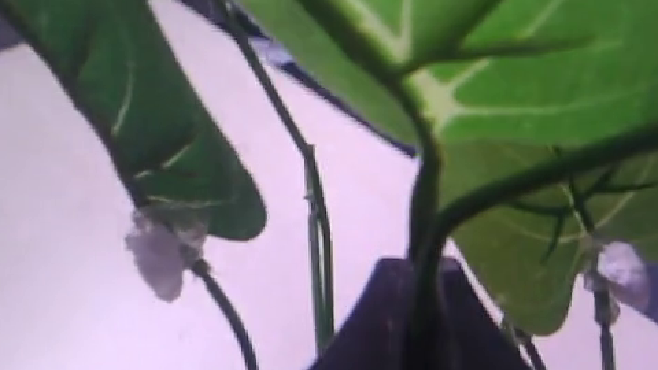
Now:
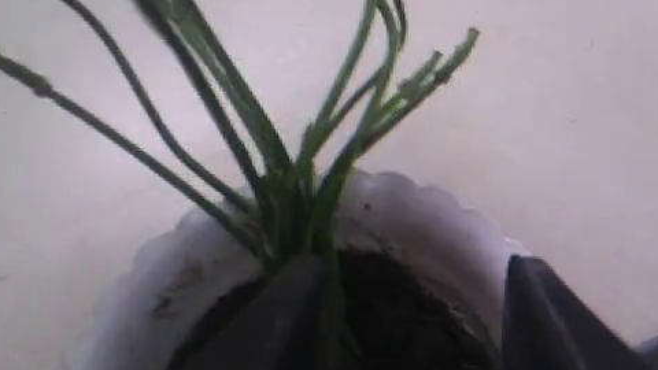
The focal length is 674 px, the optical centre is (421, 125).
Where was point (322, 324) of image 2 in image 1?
on the gripper
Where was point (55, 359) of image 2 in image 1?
out of view
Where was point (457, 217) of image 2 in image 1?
out of view
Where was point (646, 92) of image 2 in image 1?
out of view
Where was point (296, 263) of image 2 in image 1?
on the gripper
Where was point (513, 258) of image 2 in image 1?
on the gripper
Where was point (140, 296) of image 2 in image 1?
out of view
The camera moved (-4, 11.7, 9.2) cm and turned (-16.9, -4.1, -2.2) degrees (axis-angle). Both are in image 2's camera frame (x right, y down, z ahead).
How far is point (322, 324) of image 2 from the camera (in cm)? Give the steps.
Match in image 1: it moves with the camera, so can't triangulate
Estimated depth ≈ 11.1 cm
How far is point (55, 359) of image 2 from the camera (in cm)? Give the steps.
Match in image 1: out of view, so can't triangulate
Estimated depth ≈ 24.3 cm
